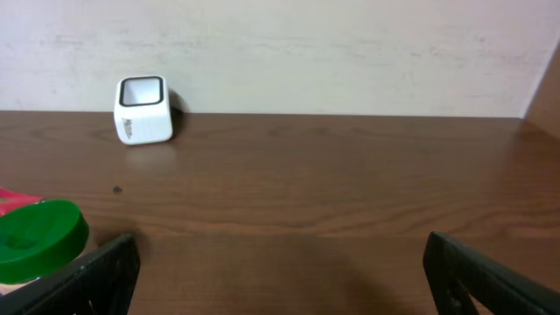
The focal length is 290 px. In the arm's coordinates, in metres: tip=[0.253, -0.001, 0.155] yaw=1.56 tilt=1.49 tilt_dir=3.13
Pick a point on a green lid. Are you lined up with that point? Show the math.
Green lid: pixel (45, 228)
Going straight down, the gripper lands: below the picture
Error right in the picture ≈ -0.174 m
Error up in the picture ≈ 0.089 m
Picture right, in the arm's axes = (cos(yaw), sin(yaw)) = (cos(1.56), sin(1.56)) = (0.011, 1.000)
Picture up, in the arm's axes = (-sin(yaw), cos(yaw)) = (-1.000, 0.011)
Move = error right × picture right + error up × picture up = -0.174 × (0.011, 1.000) + 0.089 × (-1.000, 0.011) = (-0.091, -0.173) m
Target = tip + move = (0.253, -0.001) + (-0.091, -0.173) = (0.162, -0.174) m
Length of the move = √((-0.091)² + (-0.173)²) = 0.195 m
Lined up (within 0.02 m)? 0.195 ≥ 0.02, so no
